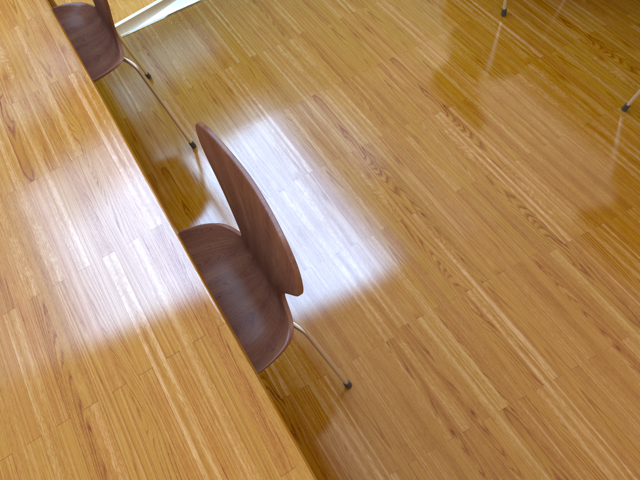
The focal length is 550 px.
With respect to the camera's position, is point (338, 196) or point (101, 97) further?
point (338, 196)

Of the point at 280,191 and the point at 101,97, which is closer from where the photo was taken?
the point at 101,97

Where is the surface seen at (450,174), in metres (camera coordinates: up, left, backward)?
(0.20, -0.40, -1.71)

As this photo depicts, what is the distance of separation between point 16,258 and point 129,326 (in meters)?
0.28

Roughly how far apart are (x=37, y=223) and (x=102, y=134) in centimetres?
23

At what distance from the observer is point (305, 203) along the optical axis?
5.66ft

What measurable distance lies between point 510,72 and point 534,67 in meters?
0.08

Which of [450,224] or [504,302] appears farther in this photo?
[450,224]

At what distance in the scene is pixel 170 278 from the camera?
964 mm

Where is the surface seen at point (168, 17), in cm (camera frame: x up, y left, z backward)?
(90, 61, -224)

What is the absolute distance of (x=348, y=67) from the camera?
6.49ft

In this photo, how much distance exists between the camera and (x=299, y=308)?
61.4 inches

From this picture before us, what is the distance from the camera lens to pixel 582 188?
1.62 meters

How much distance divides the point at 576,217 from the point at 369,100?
765 millimetres

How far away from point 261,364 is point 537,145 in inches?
45.0

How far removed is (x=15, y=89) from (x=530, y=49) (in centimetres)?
158

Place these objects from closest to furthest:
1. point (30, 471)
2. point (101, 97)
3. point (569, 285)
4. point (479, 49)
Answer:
point (30, 471) < point (101, 97) < point (569, 285) < point (479, 49)

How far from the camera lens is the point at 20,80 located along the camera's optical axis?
1262mm

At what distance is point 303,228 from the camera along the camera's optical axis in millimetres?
1683

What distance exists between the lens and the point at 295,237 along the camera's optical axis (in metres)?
1.67

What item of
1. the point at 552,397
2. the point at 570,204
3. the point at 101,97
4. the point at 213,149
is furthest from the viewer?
the point at 570,204

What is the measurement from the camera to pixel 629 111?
173 centimetres

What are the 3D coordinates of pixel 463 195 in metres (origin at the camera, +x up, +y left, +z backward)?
(0.13, -0.43, -1.66)
